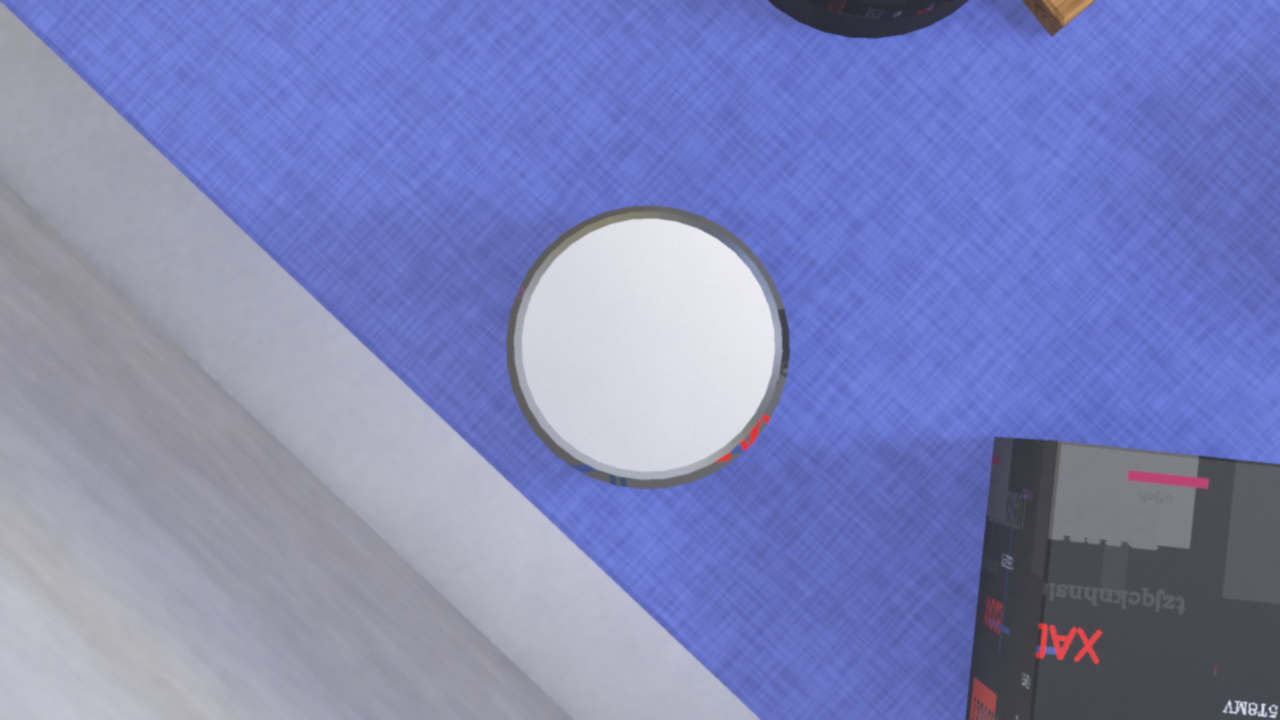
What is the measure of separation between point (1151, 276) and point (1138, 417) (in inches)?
1.60

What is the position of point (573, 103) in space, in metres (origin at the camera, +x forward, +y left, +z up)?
(0.770, 0.019, 0.074)

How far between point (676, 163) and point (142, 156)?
2.637 ft

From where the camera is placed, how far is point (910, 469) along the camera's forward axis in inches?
30.21

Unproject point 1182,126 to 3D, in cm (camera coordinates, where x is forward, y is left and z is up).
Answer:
(76.9, -15.5, 6.7)

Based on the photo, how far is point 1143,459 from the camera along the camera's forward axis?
0.648 meters

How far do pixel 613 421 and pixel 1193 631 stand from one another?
0.149m

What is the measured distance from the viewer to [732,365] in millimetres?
658

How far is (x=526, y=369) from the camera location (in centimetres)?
65.8

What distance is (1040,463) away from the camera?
26.51 inches

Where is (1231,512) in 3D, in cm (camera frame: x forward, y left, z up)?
(64.8, -14.3, -3.7)

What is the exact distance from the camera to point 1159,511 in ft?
2.126

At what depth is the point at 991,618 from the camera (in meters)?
0.733

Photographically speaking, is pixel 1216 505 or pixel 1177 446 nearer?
pixel 1216 505

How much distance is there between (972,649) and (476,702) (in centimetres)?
52.5

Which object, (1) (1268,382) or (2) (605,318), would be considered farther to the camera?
(1) (1268,382)

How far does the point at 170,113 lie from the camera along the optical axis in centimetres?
77.0

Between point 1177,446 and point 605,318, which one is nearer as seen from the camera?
point 605,318

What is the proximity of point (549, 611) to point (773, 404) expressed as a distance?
84.8cm

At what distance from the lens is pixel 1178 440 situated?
2.518ft

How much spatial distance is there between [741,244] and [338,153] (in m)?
0.148
